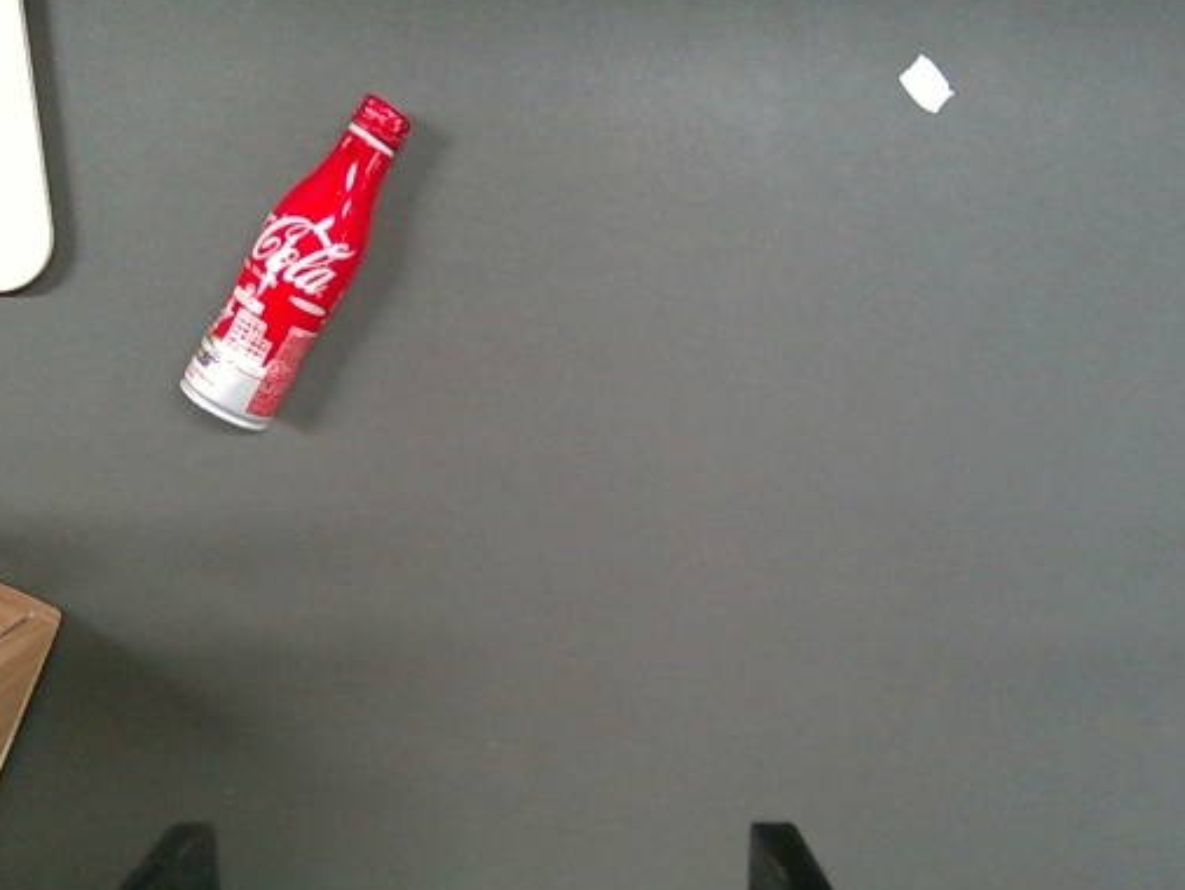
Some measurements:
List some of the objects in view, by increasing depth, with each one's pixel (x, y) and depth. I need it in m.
red Coca-Cola bottle: [310, 249], 0.465 m
white paper scrap: [923, 80], 0.498 m

